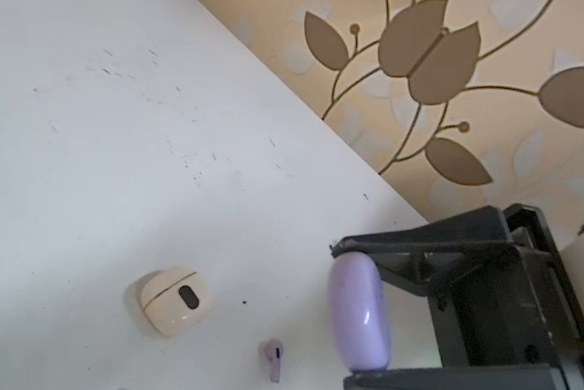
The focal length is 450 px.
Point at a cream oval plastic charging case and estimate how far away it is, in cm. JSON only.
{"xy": [175, 299], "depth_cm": 32.8}
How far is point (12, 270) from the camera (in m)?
0.302
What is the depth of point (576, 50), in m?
0.607
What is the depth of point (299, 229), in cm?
50.3
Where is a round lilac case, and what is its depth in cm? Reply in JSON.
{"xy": [358, 311], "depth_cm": 19.2}
